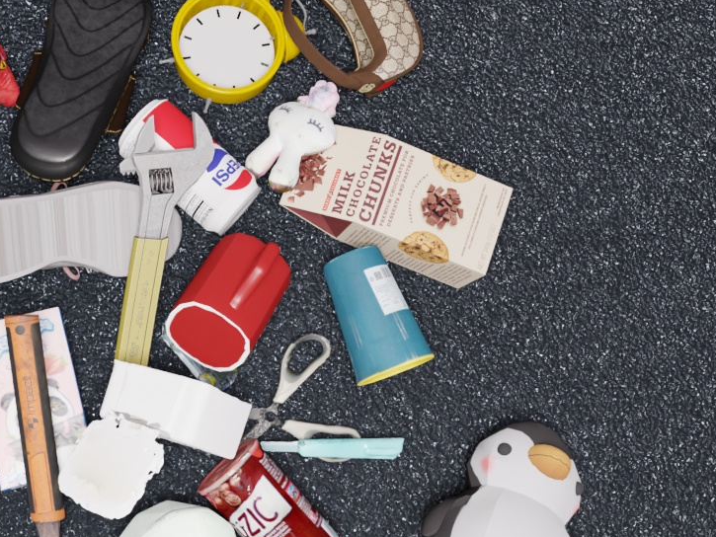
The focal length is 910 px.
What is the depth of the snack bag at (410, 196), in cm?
90.3
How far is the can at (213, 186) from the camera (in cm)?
87.8
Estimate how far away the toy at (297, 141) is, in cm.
88.2
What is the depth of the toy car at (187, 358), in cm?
86.5
